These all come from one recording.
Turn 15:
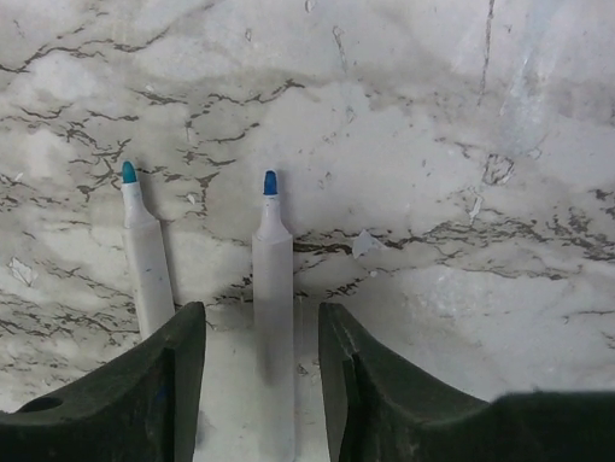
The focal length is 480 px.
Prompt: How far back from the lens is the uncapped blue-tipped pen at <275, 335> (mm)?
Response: 153 mm.

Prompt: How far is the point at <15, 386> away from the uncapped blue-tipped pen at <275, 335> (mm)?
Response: 115 mm.

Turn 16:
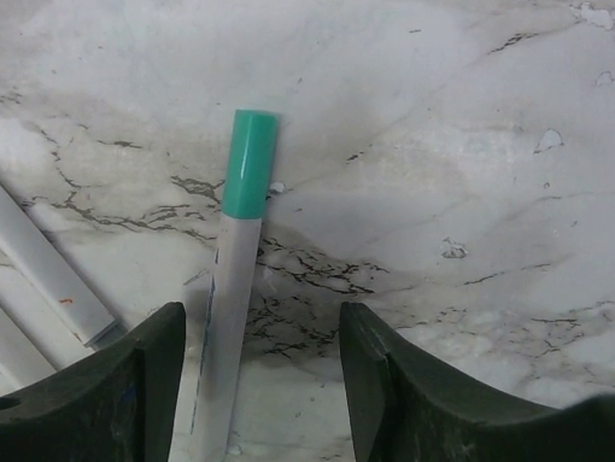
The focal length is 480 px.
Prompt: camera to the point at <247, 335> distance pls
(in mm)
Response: 155 mm.

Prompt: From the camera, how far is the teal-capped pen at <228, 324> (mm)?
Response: 148 mm.

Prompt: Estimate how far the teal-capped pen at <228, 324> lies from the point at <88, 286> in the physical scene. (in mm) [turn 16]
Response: 50 mm.

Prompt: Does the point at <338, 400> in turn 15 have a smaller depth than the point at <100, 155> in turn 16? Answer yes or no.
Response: Yes.

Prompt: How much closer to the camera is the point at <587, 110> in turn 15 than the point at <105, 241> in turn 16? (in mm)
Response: 20 mm.

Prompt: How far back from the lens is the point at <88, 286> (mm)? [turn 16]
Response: 154 mm.

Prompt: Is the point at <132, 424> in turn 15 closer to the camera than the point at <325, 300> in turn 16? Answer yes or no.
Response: Yes.

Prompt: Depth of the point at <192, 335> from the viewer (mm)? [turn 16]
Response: 156 mm.

